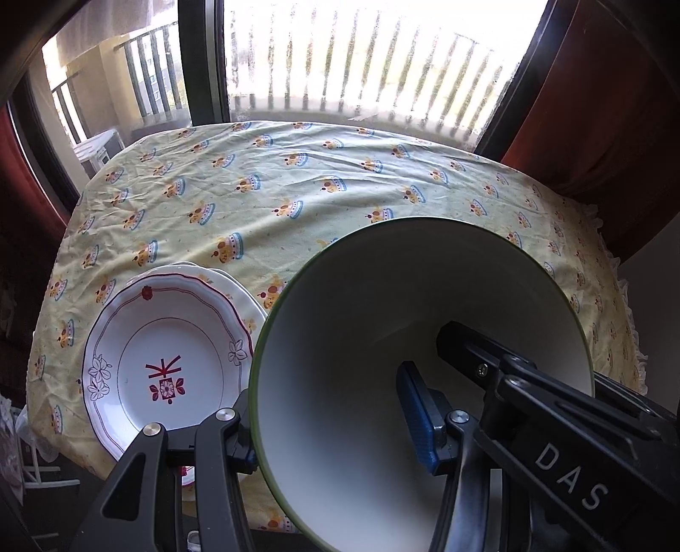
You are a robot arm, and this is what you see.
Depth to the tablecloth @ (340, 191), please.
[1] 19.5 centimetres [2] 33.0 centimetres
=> [2]
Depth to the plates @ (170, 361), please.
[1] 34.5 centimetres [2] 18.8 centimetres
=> [2]
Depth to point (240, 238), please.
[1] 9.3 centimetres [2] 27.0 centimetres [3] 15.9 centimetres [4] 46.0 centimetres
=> [2]
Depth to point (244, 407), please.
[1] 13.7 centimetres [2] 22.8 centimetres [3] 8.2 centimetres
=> [3]
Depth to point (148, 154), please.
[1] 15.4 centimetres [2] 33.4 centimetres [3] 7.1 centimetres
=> [2]
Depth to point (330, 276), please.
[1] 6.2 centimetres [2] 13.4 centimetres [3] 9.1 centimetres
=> [3]
